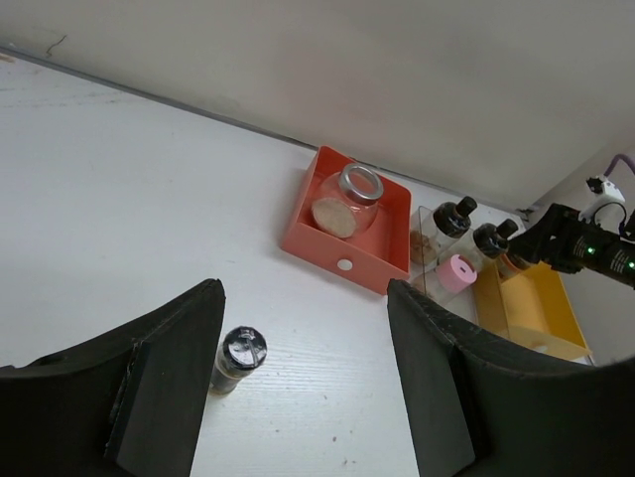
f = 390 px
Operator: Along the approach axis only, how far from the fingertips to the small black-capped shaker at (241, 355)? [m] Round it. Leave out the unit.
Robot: 0.06
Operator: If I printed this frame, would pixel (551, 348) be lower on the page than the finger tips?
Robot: yes
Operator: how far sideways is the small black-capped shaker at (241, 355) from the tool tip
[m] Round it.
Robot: 0.06 to the left
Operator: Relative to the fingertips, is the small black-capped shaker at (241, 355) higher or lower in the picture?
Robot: lower
